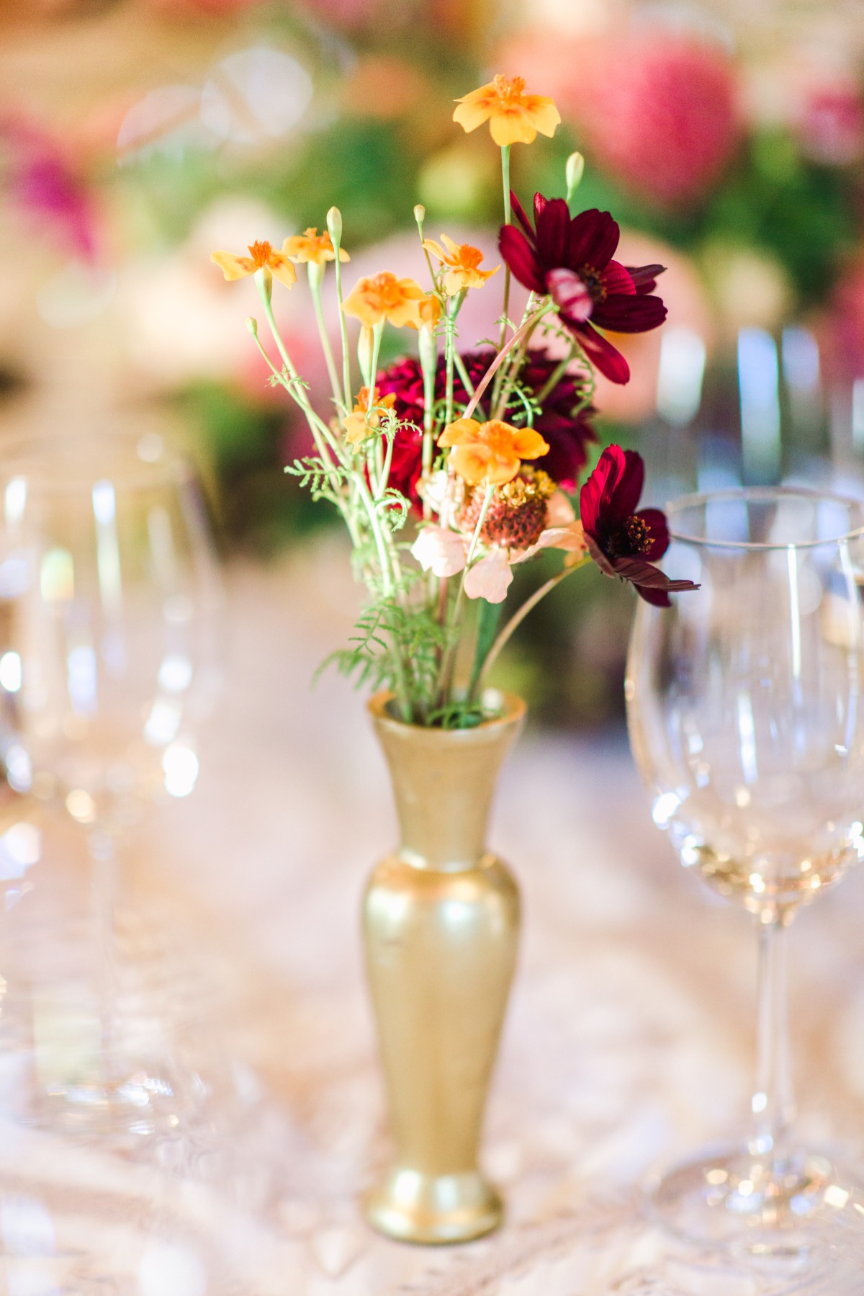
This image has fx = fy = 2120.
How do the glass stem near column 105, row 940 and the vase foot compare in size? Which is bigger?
the glass stem
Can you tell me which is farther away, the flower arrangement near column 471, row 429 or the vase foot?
the vase foot
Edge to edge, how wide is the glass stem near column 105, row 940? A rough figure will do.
7 millimetres
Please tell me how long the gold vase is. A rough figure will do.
153 millimetres
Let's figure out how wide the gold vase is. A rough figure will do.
43 millimetres
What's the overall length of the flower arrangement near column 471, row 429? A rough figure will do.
179 millimetres
